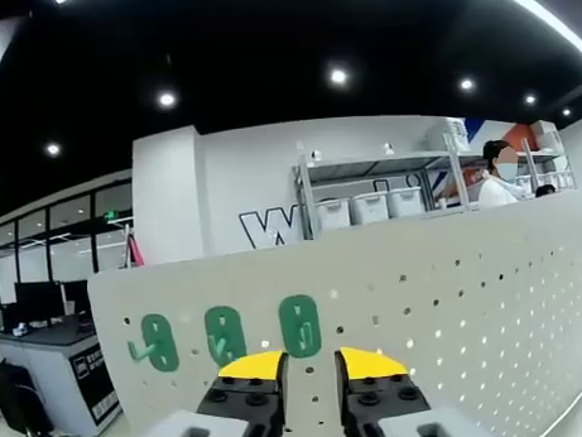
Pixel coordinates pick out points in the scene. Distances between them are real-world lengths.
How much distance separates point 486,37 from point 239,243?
11.774 feet

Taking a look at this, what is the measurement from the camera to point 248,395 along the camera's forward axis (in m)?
0.069

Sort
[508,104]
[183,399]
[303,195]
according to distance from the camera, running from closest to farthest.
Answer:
1. [183,399]
2. [303,195]
3. [508,104]

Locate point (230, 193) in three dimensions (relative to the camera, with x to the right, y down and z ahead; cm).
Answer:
(-62.3, -25.3, 269.1)

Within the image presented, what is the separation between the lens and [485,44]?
6.423 feet

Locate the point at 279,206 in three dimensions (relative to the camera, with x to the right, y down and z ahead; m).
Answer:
(-0.115, -0.121, 2.698)

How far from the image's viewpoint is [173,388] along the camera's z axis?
157mm

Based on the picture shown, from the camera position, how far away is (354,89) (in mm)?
2801

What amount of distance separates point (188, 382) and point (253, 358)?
107 millimetres

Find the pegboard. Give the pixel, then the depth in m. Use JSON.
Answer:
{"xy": [489, 296], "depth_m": 0.177}

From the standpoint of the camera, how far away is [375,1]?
166.0 cm

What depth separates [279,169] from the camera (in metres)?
2.767

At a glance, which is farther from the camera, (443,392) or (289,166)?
(289,166)

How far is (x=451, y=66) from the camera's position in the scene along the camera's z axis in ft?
7.879

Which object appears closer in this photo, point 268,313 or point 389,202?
point 268,313

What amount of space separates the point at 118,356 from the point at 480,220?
1.046ft

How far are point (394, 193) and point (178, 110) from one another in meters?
2.454

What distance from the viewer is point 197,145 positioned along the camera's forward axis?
8.506 ft
